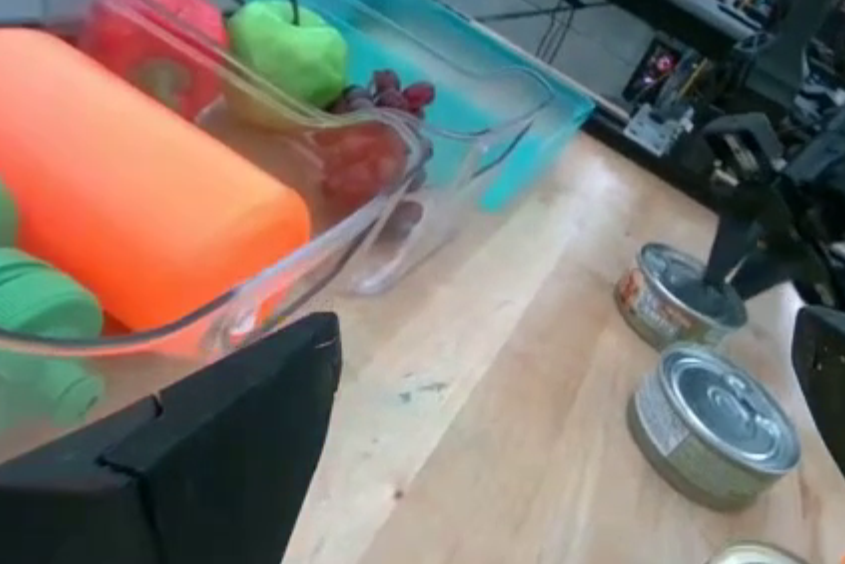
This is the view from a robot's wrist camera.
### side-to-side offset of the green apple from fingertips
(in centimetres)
left 14.0 cm

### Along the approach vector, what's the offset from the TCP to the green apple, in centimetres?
approx. 29.3 cm

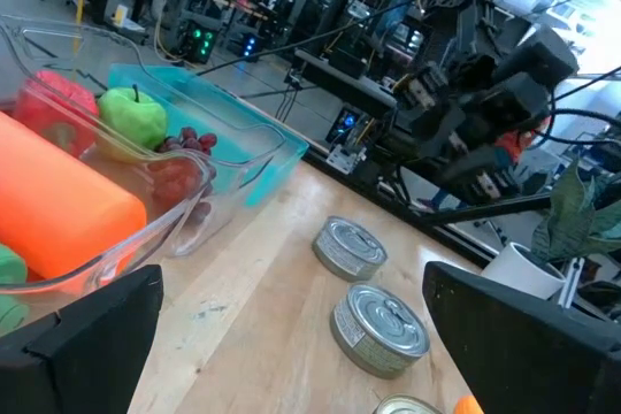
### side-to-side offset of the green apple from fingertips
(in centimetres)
left 14.0 cm

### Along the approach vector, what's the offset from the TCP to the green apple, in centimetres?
approx. 29.2 cm

